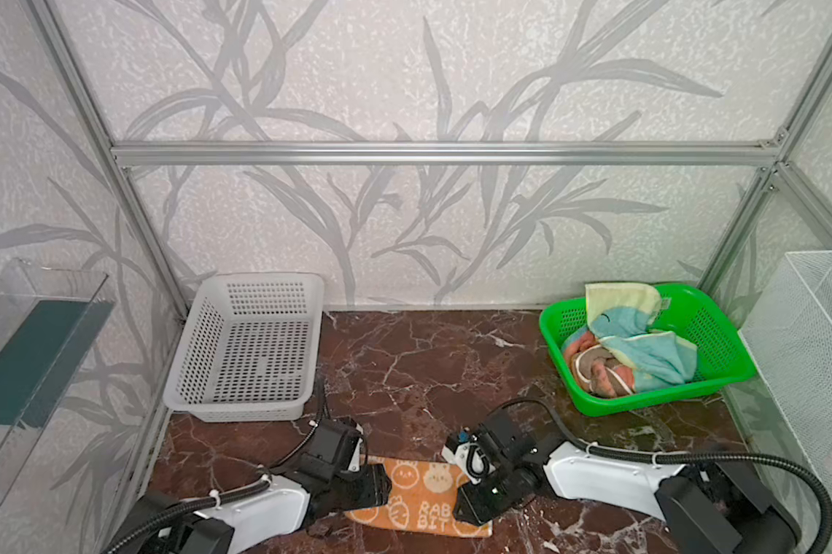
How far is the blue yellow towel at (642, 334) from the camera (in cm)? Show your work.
Real size ~ 25.6 cm
Edge pixels: (606, 283), (679, 386)
Apparent size = sqrt((679 - 606)**2 + (386 - 283)**2) = 126 px
Focal length ~ 540 px
Depth = focal length * real size / apparent size = 540 * 25.6 / 126 = 109.7 cm
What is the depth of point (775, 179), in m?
0.98
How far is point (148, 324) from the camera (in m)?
1.15
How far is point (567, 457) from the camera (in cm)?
65.6
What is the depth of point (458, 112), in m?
0.93
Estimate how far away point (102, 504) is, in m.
0.97
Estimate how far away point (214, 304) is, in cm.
116.4
